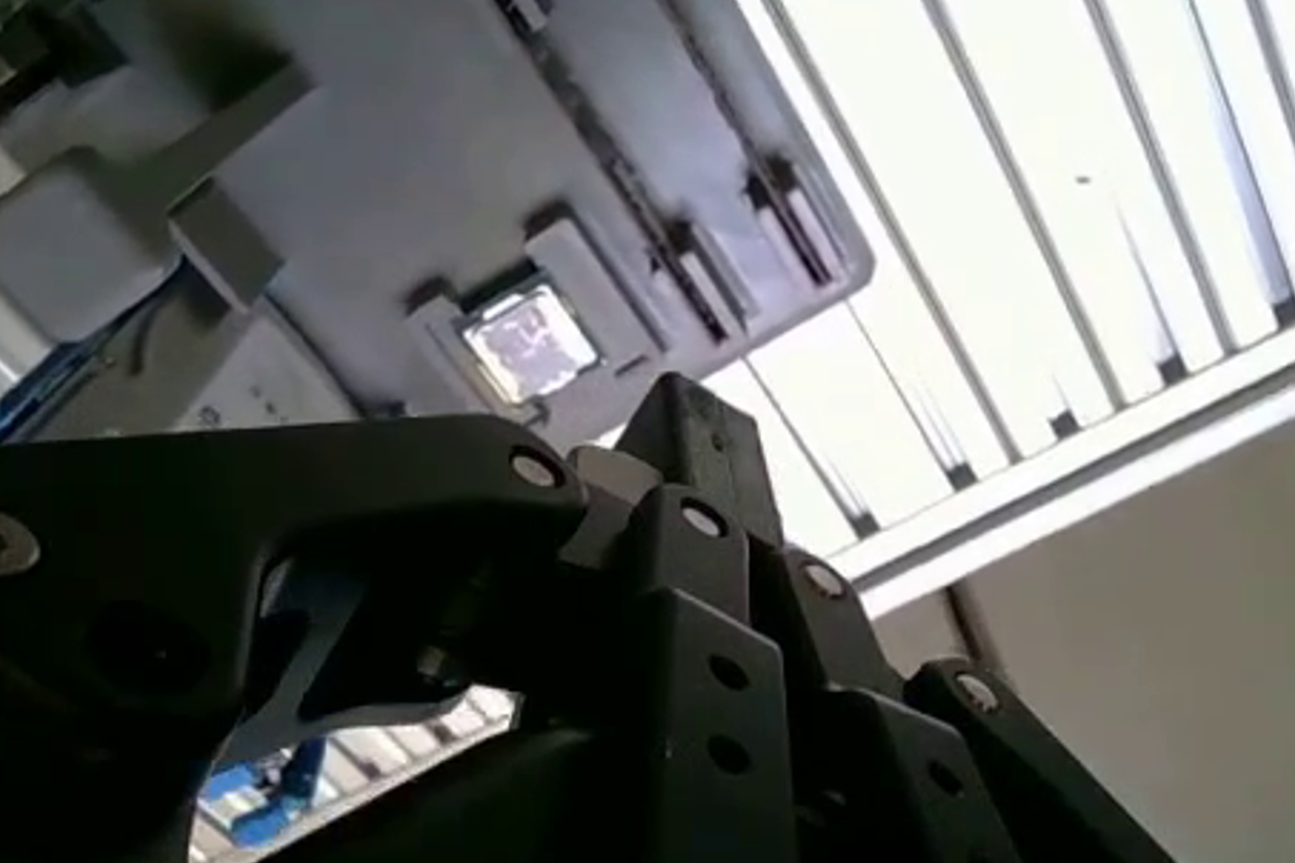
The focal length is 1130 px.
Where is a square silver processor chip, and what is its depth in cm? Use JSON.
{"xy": [527, 341], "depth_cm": 36.2}
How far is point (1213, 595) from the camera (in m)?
1.18
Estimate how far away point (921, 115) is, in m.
0.34
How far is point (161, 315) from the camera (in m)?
0.31
